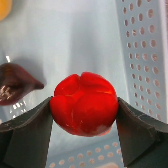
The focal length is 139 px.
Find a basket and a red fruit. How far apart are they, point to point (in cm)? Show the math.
Basket: pixel (79, 40), depth ≈ 19.6 cm
Red fruit: pixel (84, 104), depth ≈ 10.6 cm
Difference in the image plane ≈ 7.7 cm
Depth difference = 19.6 - 10.6 = 9.0 cm
Total distance = sqrt(difference in the image plane^2 + depth difference^2) = sqrt(7.7^2 + 9.0^2) = 11.8 cm
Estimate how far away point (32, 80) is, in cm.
17.7
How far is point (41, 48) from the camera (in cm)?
18.9
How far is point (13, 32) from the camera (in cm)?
17.8
